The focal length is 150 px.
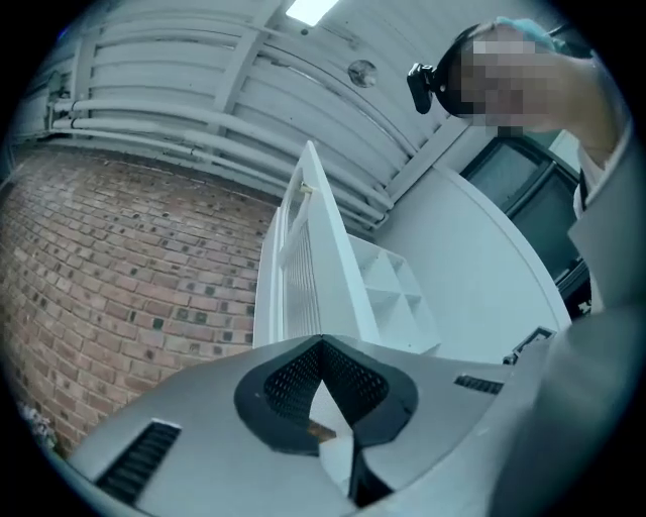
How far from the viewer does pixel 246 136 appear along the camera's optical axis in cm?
105.0

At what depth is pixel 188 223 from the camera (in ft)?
2.13

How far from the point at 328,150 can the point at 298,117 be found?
16.55 inches

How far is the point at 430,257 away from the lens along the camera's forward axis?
46.91 inches

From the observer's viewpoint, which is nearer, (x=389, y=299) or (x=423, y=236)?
(x=389, y=299)

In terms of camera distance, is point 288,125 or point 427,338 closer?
point 427,338

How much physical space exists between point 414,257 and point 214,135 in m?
1.91

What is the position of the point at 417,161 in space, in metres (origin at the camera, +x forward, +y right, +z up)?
(1.348, 1.027, 1.068)

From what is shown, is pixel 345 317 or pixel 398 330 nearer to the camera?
pixel 345 317

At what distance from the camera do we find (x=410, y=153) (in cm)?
136.9

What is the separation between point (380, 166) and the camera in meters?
1.48

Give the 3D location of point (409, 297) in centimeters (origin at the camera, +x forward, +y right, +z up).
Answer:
(84.3, 52.2, -23.9)

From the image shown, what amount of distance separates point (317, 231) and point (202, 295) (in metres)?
0.63

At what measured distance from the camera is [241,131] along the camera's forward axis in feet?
2.50

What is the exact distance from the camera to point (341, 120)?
109.2 cm

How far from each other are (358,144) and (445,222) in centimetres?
110.2

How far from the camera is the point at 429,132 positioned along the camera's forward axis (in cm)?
116.1

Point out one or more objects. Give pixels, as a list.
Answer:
- door (304, 253)
